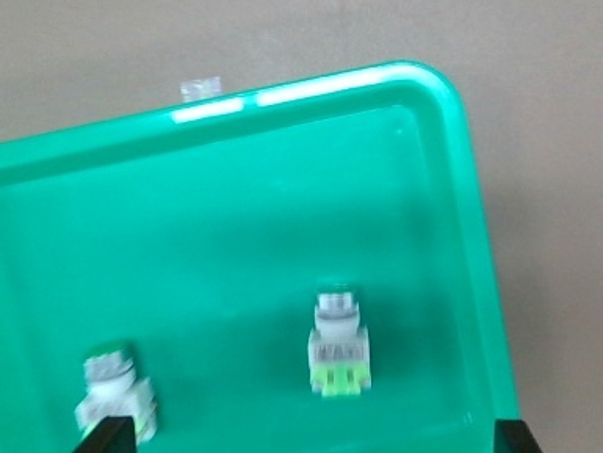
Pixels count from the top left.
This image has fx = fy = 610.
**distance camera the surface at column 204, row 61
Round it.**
15 in

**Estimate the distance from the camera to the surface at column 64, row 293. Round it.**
16 in

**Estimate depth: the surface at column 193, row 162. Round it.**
15 in

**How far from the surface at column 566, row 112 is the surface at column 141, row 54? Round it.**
10 in

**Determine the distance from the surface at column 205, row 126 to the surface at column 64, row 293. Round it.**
6 in

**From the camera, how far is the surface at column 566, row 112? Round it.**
14 in

